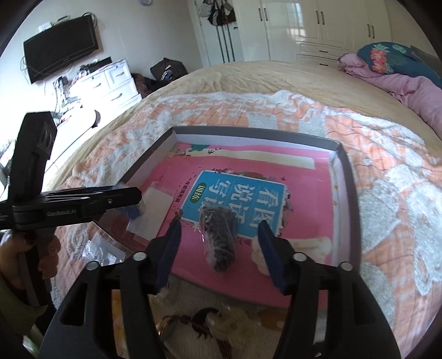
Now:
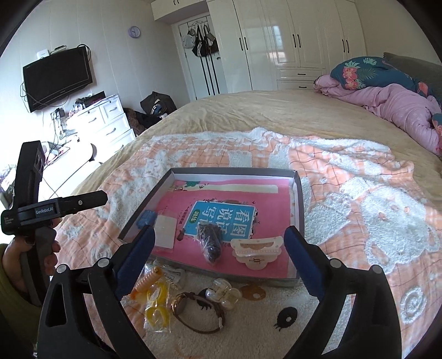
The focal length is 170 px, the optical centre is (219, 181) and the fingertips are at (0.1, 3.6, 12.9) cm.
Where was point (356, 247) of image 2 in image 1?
[406, 257]
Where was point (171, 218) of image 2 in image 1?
[166, 194]
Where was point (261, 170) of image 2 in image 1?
[292, 135]
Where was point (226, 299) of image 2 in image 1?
[237, 335]
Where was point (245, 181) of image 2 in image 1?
[271, 148]
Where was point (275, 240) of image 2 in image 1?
[321, 243]
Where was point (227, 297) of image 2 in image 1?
[239, 331]
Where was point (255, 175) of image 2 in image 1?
[284, 141]
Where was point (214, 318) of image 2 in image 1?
[215, 352]
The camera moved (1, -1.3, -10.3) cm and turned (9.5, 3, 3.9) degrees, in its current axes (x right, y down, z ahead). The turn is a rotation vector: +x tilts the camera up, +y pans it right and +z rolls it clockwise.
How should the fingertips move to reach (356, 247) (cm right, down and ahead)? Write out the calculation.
In image 1: (406, 257)
Lens distortion: too large to triangulate
Depth ≈ 18.6 cm
Right of the camera ≈ 21.6 cm
Down from the camera ≈ 10.3 cm
Offset = (right, down, depth) − fingertips = (21.6, 10.3, 18.6) − (0.1, 3.6, 12.9) = (21.5, 6.7, 5.7) cm
Between the fingers? no
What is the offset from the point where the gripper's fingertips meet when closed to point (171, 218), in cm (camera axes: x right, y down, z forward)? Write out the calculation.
In image 1: (166, 194)
Lens distortion: small
Without the rotation = (166, 194) rotated by (-9.5, -3, -3.9) degrees = (156, 228)
Disparity in x = 156 − 171 = -15 px
Pixels from centre = 156 − 219 = -63 px
Depth = (focal length × move right − pixels from centre × move ahead) / disparity = (170 × 1 − (-63) × (-10.3)) / (-15) = (170 − 648.9) / (-15) = -478.9 / (-15) = 31.9 cm
Right of the camera ≈ -9.3 cm
Down from the camera ≈ 7.2 cm
Offset = (right, down, depth) − fingertips = (-9.3, 7.2, 31.9) − (0.1, 3.6, 12.9) = (-9.4, 3.6, 19.0) cm
Between the fingers? no
